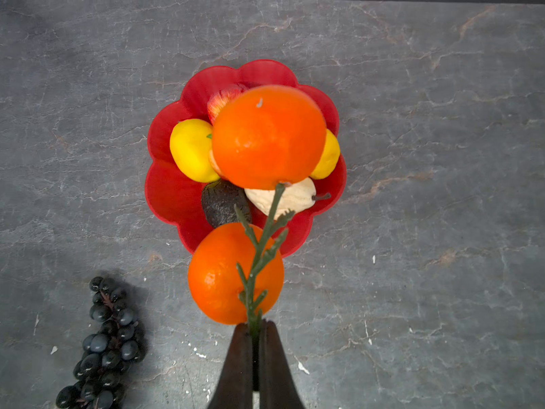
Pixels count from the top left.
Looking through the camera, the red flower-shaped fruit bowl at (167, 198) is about 11.2 in away.
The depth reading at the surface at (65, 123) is 14.0 in.
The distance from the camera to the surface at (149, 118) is 13.9 in.
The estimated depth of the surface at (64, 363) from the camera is 11.1 in.
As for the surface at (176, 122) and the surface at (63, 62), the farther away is the surface at (63, 62).
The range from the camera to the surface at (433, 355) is 10.9 in.
